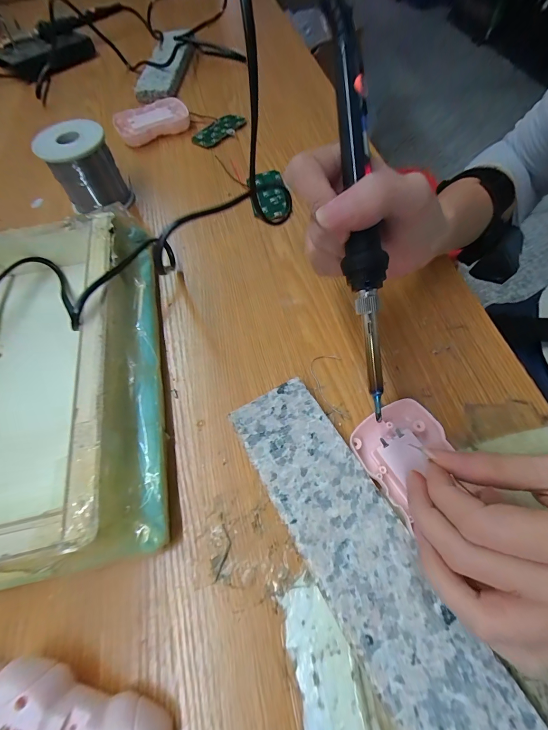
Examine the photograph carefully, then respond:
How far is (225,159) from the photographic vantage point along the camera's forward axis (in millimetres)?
364

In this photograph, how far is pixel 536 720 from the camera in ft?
0.442

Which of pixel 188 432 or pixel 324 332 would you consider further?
pixel 324 332

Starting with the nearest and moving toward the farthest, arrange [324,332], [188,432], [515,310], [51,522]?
[51,522] < [188,432] < [324,332] < [515,310]

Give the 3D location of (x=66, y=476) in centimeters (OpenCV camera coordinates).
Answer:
(-10.9, 5.9, 16.4)

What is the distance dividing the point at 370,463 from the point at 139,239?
0.266 m

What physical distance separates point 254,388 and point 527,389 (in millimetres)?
195

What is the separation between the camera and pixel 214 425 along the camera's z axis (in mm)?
219

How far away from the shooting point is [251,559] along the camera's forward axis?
0.180 meters

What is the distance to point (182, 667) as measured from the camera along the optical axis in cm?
16.1

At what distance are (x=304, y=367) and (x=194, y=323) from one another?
0.100 meters

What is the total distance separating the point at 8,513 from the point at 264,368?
0.180 m

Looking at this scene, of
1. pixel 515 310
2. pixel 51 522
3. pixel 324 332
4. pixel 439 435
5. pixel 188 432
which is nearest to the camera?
pixel 51 522

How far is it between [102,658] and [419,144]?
211.5cm

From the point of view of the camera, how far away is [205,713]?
0.504ft

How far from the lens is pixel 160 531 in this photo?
6.87 inches

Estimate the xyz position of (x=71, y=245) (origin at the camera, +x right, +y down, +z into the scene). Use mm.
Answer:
(-175, -103, 271)

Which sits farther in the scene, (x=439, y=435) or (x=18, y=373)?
(x=18, y=373)

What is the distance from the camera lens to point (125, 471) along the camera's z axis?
0.590 ft

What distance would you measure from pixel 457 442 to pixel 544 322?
0.188m

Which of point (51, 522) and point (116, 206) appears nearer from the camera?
point (51, 522)

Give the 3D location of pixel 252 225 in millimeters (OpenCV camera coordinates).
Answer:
(-21, -139, 312)

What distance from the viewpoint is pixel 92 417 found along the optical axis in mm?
179
